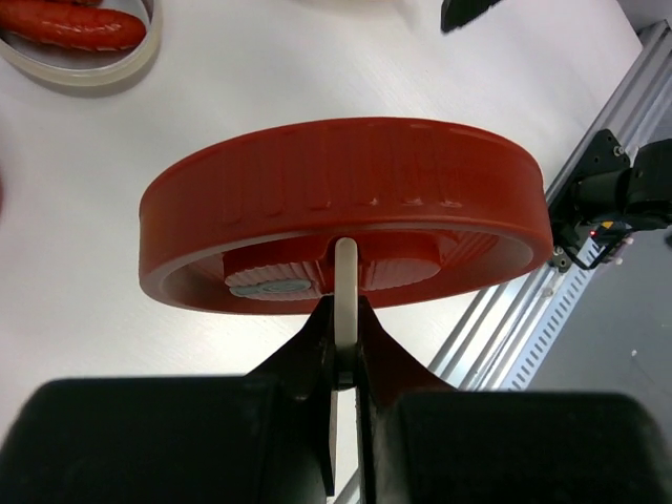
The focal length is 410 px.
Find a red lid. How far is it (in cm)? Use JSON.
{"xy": [347, 201], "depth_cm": 8.2}
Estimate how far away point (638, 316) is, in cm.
59.4
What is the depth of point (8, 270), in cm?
29.8
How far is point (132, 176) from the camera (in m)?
0.328
